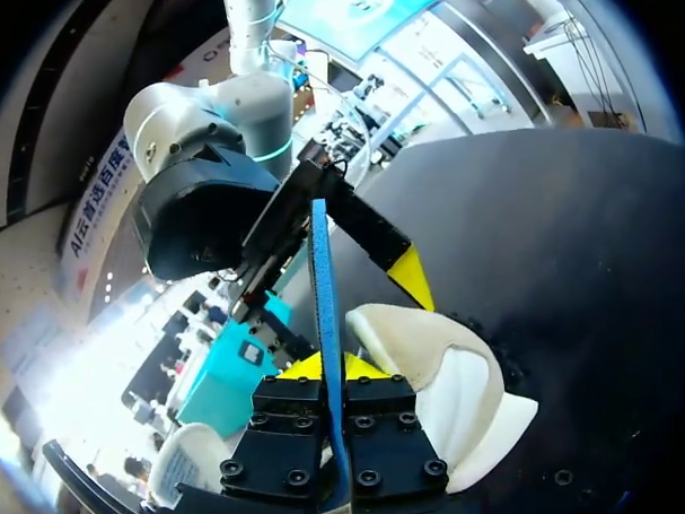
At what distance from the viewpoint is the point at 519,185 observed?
0.706ft

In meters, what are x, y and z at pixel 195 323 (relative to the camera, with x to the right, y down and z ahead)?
(-3.159, 1.430, 4.315)

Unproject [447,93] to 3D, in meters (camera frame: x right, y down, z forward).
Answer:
(1.429, -2.204, 2.434)

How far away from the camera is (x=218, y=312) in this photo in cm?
457.2

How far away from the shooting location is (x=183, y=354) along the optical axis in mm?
3879

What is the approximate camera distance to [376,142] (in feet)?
6.22

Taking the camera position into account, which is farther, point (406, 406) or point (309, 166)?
point (309, 166)

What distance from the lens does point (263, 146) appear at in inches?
10.30

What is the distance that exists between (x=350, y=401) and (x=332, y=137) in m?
2.78

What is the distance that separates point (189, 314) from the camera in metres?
4.36

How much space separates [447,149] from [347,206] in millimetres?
464

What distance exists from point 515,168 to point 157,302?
6.16 m

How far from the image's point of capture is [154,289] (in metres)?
4.57

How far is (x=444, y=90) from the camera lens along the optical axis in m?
2.44

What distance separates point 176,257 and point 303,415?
9.5 centimetres

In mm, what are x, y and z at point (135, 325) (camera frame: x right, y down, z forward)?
(-4655, 1537, 3720)

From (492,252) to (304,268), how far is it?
0.79 metres

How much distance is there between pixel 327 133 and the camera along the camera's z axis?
8.047 feet

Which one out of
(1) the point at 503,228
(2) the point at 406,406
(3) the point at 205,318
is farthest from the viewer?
(3) the point at 205,318

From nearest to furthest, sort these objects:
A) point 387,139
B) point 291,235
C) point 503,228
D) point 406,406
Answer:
point 406,406 → point 291,235 → point 503,228 → point 387,139

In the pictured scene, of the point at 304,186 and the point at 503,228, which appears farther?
the point at 503,228

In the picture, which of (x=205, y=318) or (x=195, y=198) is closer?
(x=195, y=198)

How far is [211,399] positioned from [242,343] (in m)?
0.14
